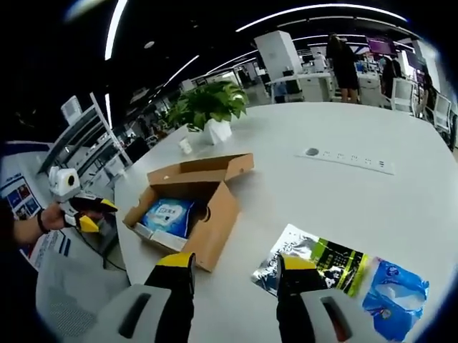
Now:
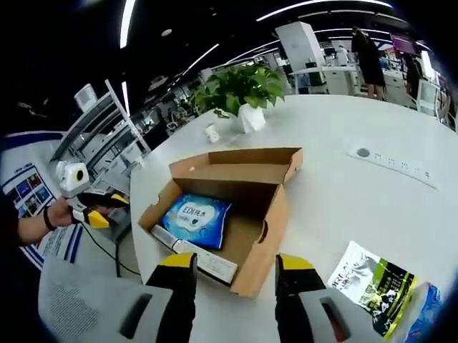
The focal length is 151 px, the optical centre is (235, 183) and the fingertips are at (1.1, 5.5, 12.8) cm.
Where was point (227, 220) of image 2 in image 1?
[191, 214]
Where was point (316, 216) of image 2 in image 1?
[261, 207]
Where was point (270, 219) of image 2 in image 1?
[212, 206]
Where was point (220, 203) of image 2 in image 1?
[186, 202]
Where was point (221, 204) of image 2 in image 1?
[187, 203]
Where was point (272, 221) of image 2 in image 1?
[214, 207]
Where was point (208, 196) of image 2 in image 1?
[178, 198]
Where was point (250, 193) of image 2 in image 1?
[206, 192]
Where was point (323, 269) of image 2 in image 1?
[264, 248]
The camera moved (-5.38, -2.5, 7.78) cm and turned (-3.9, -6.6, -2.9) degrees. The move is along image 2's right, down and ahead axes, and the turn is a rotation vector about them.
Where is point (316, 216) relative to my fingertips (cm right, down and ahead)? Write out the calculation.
Same point in image 1: (261, 207)
Lens distortion: too large to triangulate
Depth ≈ 23.9 cm
Right of the camera ≈ 14.5 cm
Down from the camera ≈ 5.8 cm
From the fingertips = (right, down, depth) − fingertips = (14.5, 5.8, 23.9) − (1.1, 5.5, 12.8) = (13.4, 0.3, 11.1) cm
Between the fingers? no
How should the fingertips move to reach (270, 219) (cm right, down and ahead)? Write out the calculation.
Same point in image 1: (212, 206)
Lens distortion: small
Corrected for the turn = (212, 206) rotated by (3.9, 6.6, 2.9) degrees = (229, 195)
Disparity in x = 229 − 270 = -41 px
Pixels from centre = 229 − 235 = -6 px
Depth = (focal length × move right − pixels from centre × move ahead) ÷ disparity = (151 × (-5.38) − (-6) × 7.78) ÷ (-41) = (-812.38 − (-46.68)) ÷ (-41) = -765.7 ÷ (-41) = 18.7 cm
Right of the camera ≈ 4.5 cm
Down from the camera ≈ 4.5 cm
From the fingertips = (right, down, depth) − fingertips = (4.5, 4.5, 18.7) − (1.1, 5.5, 12.8) = (3.4, -1.0, 5.9) cm
Between the fingers? no
